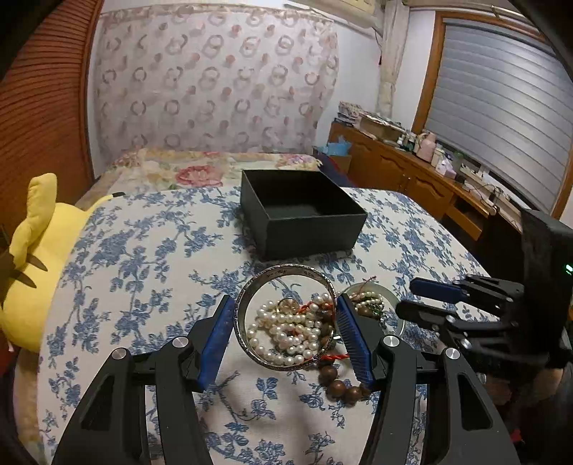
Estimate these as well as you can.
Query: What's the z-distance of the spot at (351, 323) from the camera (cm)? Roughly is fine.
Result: 9 cm
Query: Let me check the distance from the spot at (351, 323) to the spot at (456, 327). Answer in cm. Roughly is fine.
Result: 9 cm
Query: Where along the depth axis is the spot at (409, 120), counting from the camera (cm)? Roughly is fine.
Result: 162 cm
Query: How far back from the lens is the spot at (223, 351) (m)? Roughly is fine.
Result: 0.09 m
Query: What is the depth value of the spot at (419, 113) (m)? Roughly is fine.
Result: 1.49 m
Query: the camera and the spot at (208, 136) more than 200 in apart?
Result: no
